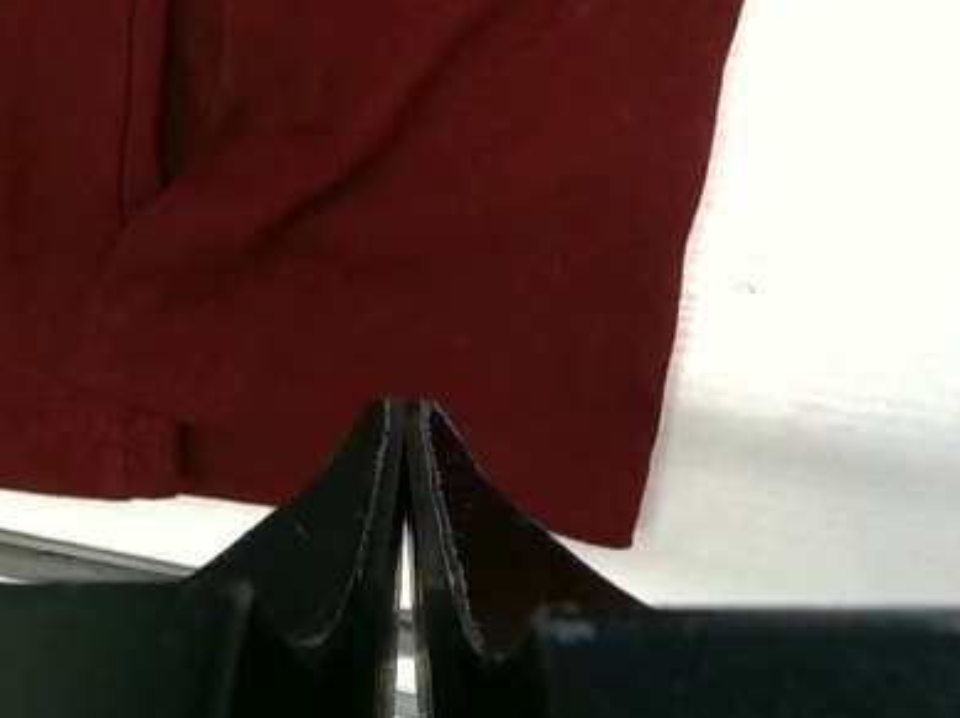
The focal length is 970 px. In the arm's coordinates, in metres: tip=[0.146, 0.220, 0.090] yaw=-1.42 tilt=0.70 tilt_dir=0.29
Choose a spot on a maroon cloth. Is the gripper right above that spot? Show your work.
Maroon cloth: pixel (203, 77)
Where the gripper would land: (443, 327)
Error right in the image ≈ -0.053 m
Error up in the image ≈ 0.056 m
Image right, in the arm's axes = (cos(yaw), sin(yaw)) = (cos(-1.42), sin(-1.42)) = (0.150, -0.989)
Image up, in the arm's axes = (-sin(yaw), cos(yaw)) = (0.989, 0.150)
Move = error right × image right + error up × image up = -0.053 × (0.150, -0.989) + 0.056 × (0.989, 0.150) = (0.047, 0.061) m
New position = tip + move = (0.146, 0.220) + (0.047, 0.061) = (0.193, 0.281) m
Length of the move = √(0.047² + 0.061²) = 0.077 m
Lined up (within 0.02 m)? 0.077 ≥ 0.02, so no
